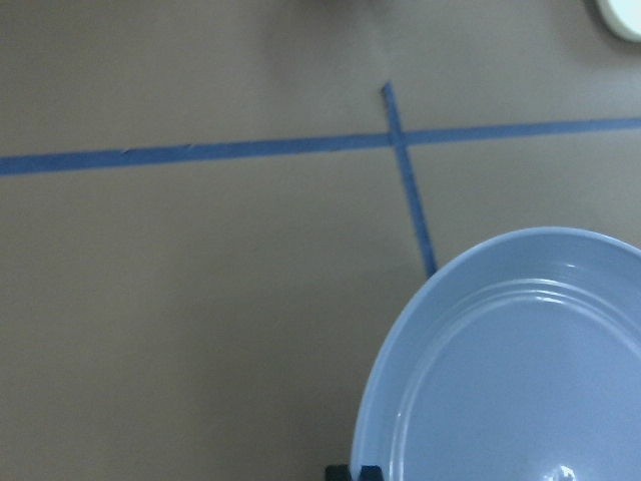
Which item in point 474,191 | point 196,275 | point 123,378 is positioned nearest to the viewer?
point 123,378

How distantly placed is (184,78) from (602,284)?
0.24 meters

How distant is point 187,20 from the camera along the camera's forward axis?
0.911 feet

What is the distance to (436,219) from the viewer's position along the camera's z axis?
0.30 m

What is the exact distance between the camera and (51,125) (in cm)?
23.7

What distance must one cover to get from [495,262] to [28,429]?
21.4 centimetres

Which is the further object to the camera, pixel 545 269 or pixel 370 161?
pixel 370 161

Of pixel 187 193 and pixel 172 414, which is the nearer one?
pixel 172 414

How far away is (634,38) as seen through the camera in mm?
418

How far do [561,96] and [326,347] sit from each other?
0.931 ft

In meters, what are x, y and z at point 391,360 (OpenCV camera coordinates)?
(0.027, 0.046, 0.182)

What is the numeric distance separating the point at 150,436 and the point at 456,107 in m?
0.28

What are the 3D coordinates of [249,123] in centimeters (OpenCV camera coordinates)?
(-4.2, -7.0, 27.4)

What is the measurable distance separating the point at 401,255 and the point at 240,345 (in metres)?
0.11

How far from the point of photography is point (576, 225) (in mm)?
343

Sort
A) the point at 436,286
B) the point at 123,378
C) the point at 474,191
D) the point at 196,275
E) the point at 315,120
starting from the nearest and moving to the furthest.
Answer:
the point at 436,286 → the point at 123,378 → the point at 196,275 → the point at 315,120 → the point at 474,191

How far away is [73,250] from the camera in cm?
22.6

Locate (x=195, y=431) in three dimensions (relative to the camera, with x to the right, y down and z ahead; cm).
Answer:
(-6.0, 9.0, 22.4)

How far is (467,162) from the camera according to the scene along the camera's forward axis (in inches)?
12.76

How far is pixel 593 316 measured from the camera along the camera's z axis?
0.21 meters

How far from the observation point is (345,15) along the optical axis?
31.9 cm

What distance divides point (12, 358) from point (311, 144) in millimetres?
190

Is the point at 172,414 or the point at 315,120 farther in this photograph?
the point at 315,120
